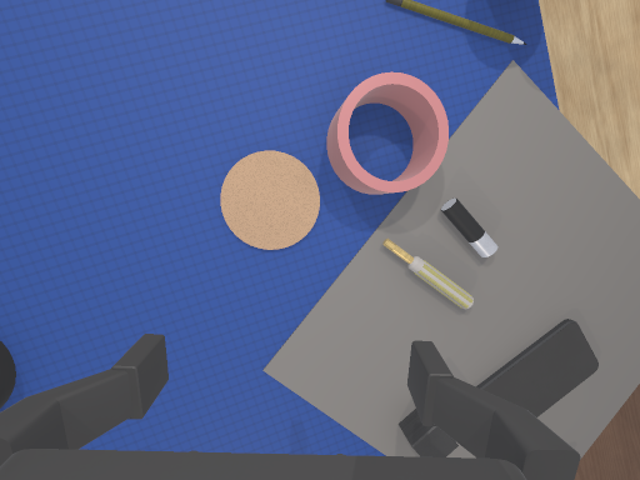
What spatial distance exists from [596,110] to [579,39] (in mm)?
135

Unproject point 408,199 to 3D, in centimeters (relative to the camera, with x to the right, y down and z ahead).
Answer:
(8.6, -3.9, 31.7)

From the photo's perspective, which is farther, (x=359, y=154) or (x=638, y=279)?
(x=638, y=279)

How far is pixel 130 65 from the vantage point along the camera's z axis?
271 mm

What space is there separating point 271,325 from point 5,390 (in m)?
0.22

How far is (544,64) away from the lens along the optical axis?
1.073ft

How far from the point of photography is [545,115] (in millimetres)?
331

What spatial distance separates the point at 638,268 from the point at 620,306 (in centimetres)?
4.7

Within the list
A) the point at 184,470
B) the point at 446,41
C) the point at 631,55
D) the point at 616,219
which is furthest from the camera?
the point at 631,55

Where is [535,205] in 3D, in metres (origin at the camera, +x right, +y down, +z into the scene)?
(0.224, -0.036, 0.339)

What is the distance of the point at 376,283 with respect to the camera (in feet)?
1.05

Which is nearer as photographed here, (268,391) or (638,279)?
(268,391)

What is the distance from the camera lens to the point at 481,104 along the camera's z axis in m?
0.32

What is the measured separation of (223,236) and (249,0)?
0.671ft

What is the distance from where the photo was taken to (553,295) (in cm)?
35.3

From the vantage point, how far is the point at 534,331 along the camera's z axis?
1.162ft

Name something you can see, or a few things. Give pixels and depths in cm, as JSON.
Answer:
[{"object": "battery", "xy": [469, 228], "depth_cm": 31.1}, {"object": "screwdriver", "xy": [433, 276], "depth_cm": 31.3}, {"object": "coaster", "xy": [270, 200], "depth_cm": 29.5}, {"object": "cube", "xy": [426, 438], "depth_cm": 30.7}, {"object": "phone", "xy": [545, 369], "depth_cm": 35.1}, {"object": "pen", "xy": [456, 20], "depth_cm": 30.2}]

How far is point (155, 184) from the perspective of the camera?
28.3cm
